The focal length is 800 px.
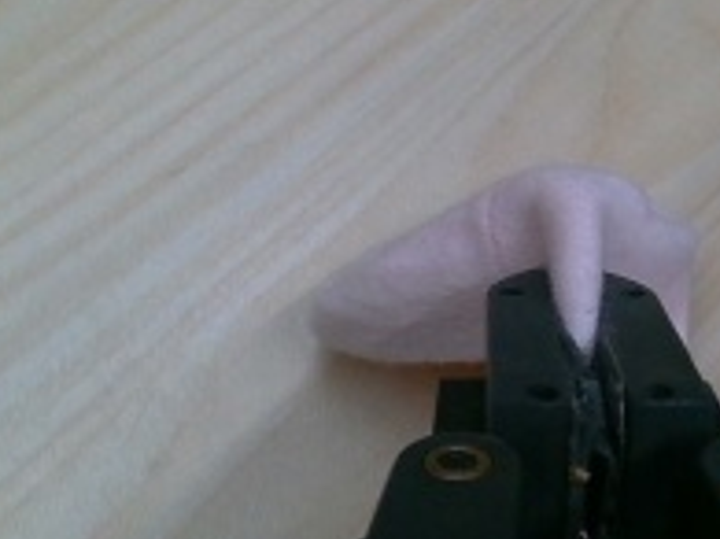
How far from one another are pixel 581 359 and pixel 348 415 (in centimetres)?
5.7

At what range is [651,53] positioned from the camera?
0.171 m

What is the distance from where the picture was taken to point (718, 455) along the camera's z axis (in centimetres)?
6.8

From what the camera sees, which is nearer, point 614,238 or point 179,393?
point 614,238

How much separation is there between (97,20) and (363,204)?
0.064m

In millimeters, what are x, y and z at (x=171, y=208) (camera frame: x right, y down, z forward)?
(-33, -11, 151)

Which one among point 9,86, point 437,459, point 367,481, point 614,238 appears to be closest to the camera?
point 437,459

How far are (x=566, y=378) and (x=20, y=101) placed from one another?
12.1 cm

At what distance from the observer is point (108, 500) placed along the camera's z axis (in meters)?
0.130

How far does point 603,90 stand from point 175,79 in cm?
8.6

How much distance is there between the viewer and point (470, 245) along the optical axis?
106 mm

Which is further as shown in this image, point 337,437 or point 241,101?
point 241,101

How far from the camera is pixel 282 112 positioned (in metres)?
0.161

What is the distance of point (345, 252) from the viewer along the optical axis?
0.149 metres

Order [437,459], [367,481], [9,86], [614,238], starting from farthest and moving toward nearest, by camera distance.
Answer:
1. [9,86]
2. [367,481]
3. [614,238]
4. [437,459]

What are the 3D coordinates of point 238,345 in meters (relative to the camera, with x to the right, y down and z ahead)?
(-0.020, 0.013, 0.141)

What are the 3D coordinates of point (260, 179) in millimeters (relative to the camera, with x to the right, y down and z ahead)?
(-18, -17, 155)

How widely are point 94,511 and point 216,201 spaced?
0.185ft

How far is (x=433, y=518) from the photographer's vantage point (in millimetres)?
64

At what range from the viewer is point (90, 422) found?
0.444ft

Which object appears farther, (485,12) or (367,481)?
(485,12)

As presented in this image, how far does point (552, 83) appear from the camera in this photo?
166 mm
